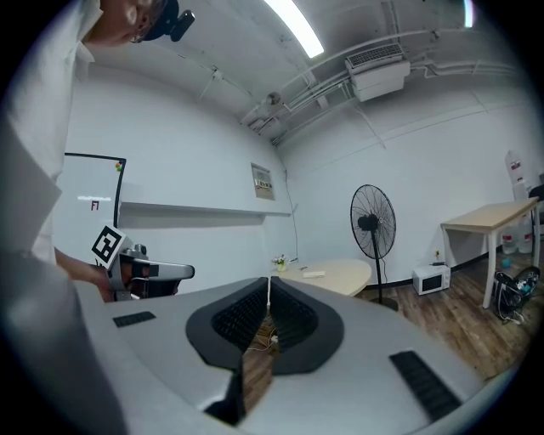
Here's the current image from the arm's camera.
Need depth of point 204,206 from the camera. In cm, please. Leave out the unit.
114
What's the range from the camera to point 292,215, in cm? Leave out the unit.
251
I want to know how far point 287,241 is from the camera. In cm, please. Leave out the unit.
216
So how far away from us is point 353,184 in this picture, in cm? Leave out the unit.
184
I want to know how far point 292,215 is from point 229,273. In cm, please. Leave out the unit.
162
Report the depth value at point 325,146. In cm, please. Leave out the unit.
210
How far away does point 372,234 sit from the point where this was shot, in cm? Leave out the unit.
123
